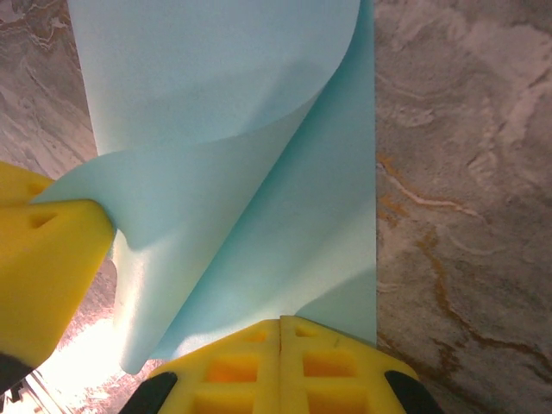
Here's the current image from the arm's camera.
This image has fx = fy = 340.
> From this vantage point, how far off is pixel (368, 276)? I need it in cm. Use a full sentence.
Relative to the camera, pixel (368, 276) sits at a depth of 7.5 cm.
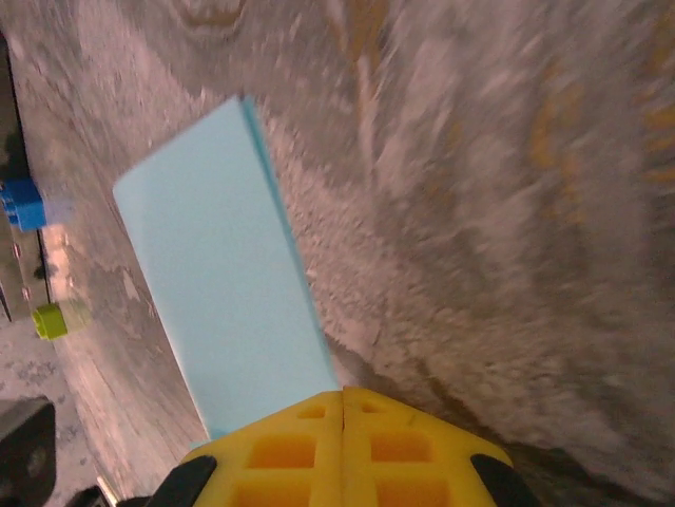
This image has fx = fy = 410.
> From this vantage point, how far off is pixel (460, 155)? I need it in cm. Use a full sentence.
Relative to the camera, pixel (460, 155) sits at a depth of 6.3 cm.
